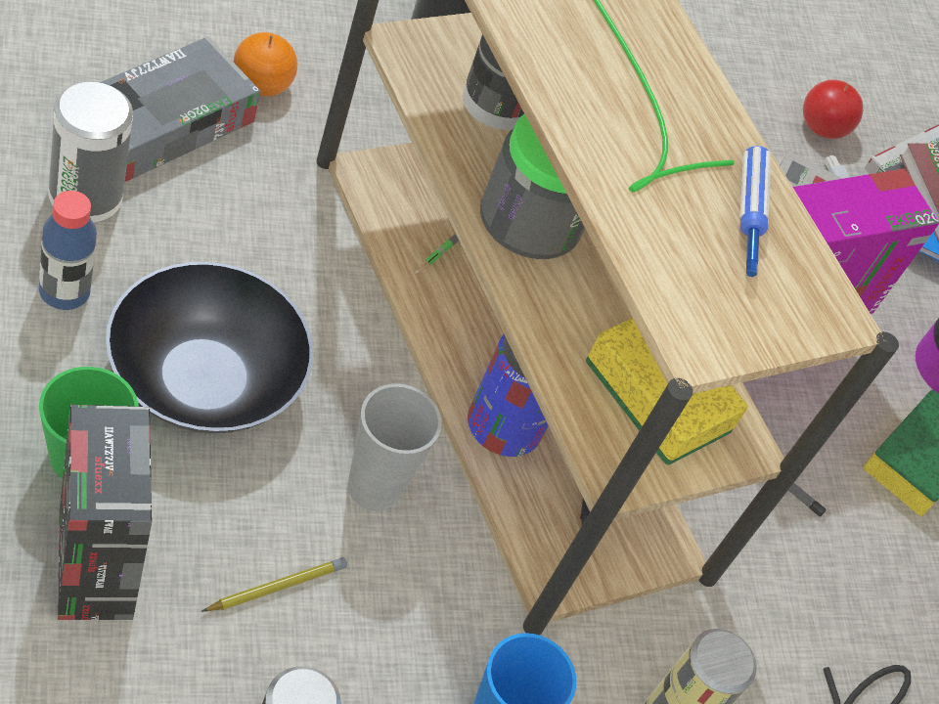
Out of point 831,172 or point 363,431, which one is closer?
point 363,431

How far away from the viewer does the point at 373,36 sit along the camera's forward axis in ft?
4.88

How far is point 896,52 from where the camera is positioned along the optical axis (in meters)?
1.95

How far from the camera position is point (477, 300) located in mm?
1572

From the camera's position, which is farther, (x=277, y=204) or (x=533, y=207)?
(x=277, y=204)

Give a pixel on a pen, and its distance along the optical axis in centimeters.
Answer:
[278,585], 135.5 centimeters

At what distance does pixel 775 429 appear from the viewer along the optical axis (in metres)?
1.58

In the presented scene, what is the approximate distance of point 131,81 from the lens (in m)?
1.58

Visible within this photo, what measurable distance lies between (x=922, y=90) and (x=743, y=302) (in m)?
0.86

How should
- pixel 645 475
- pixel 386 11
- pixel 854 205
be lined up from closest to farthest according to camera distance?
pixel 645 475, pixel 854 205, pixel 386 11

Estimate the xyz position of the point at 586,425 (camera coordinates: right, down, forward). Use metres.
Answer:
(0.090, 0.057, 1.300)

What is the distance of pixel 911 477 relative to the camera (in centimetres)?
154.8

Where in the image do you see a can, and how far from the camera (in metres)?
(91, 146), 1.438 metres

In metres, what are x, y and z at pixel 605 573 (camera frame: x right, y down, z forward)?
(0.116, 0.188, 1.435)

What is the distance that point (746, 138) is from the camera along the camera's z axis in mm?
1273

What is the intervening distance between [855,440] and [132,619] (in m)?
0.70

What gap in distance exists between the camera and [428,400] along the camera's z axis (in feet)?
4.50

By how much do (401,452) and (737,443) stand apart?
0.27 metres

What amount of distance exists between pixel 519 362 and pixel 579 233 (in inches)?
4.91
